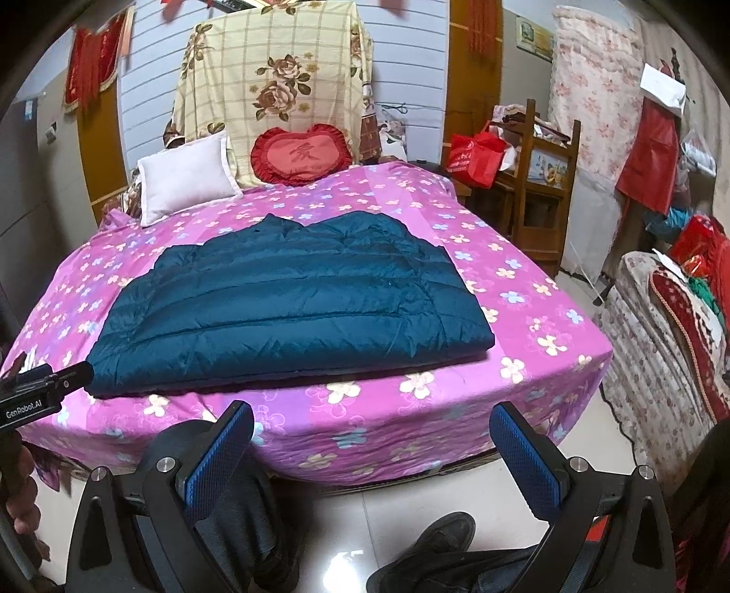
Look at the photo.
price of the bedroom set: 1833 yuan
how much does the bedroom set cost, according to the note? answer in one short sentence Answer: the bedroom set costs 1833 yuan.
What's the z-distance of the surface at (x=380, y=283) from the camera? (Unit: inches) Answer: around 12.6 inches
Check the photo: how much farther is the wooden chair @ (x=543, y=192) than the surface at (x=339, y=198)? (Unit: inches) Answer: around 8.9 inches
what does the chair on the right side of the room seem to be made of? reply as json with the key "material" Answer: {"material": "wood"}
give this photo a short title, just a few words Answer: folding laundry in a cluttered bedroom
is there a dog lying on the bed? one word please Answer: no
